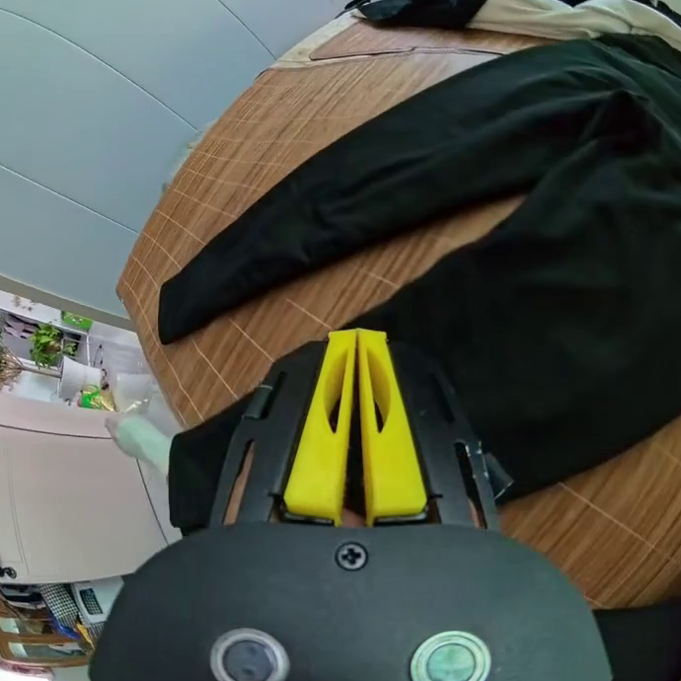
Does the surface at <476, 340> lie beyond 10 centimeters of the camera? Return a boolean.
true
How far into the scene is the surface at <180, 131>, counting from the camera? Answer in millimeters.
1063 millimeters
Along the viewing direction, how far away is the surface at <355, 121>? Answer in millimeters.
422 millimeters
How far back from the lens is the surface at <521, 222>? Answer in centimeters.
22.6 centimeters
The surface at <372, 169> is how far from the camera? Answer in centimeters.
34.1 centimeters
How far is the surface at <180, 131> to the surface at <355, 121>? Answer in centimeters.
126.2 centimeters
